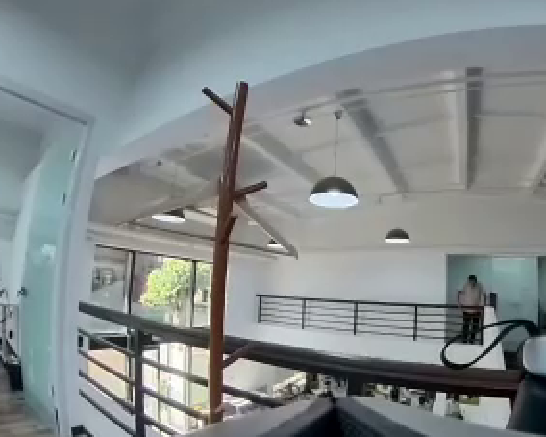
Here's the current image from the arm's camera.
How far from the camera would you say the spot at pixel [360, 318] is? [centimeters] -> 582.9 cm
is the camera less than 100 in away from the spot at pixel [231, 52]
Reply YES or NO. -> YES
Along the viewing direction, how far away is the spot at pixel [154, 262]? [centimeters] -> 578.2 cm
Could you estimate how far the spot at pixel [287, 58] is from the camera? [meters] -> 1.326 m
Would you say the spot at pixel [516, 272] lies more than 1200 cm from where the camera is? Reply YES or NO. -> NO
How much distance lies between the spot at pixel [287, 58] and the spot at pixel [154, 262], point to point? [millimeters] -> 5340 mm
